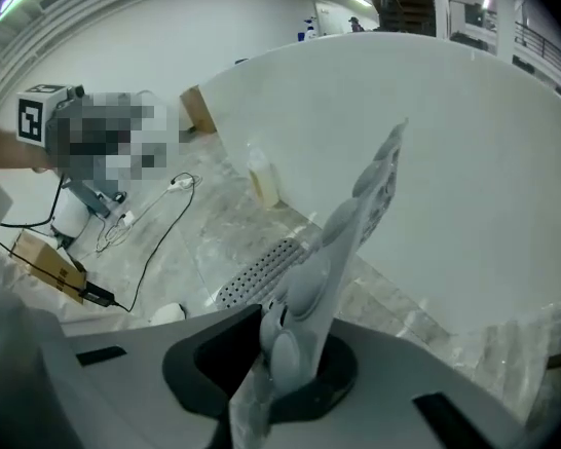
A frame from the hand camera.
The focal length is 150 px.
Prompt: Report the depth difference of the surface at (163, 218) with respect to the surface at (252, 289).
a: 17.8 cm
b: 35.4 cm
Response: b

Prompt: From where the camera sits, does the surface at (288, 189) lie nearer than the surface at (212, 199)?
a: Yes
b: No
Response: a

Prompt: quick q: the surface at (147, 290) under 100 cm from the cam?
a: Yes
b: No
Response: a

Prompt: What is the distance between the camera and the surface at (396, 246)?
a: 35.5 cm
b: 17.1 cm
Response: a

Prompt: At what distance from the camera does the surface at (386, 135) appear?
a: 15.8 cm
b: 22.4 cm
Response: b

Prompt: Please determine how far apart the surface at (288, 189) and the surface at (147, 290) are.
a: 126.2 cm
b: 80.9 cm
Response: b

